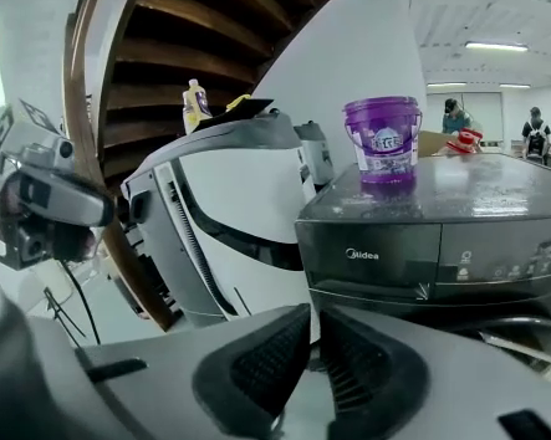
Along the camera's viewing axis, the dark washing machine near x=450, y=246 is 0.166 m out.
Depth-wise, of the purple bucket near x=384, y=144 and the spot at pixel x=411, y=73, the nearer is the purple bucket near x=384, y=144.
The spot at pixel x=235, y=73 has a depth from the camera of 1.337 m.
The direct distance between the purple bucket near x=384, y=144 and the dark washing machine near x=450, y=246 works out to 0.242 m.
The spot at pixel x=463, y=281 is at a depth of 0.166 m.
Taking depth into account, the spot at pixel x=411, y=73 and the spot at pixel x=488, y=230 are 1.755 m apart.
From the viewpoint of this photo, the spot at pixel x=488, y=230 is 0.132 m away.
